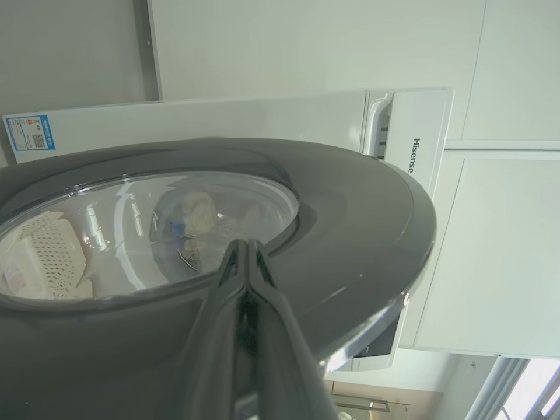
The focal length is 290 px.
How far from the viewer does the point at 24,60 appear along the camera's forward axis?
21.38 inches

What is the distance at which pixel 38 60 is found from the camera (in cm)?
57.9

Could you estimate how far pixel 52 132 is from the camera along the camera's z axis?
0.457m

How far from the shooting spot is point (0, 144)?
1.608ft

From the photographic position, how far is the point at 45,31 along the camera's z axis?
0.593 m

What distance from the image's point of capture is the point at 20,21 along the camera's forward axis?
0.529 m
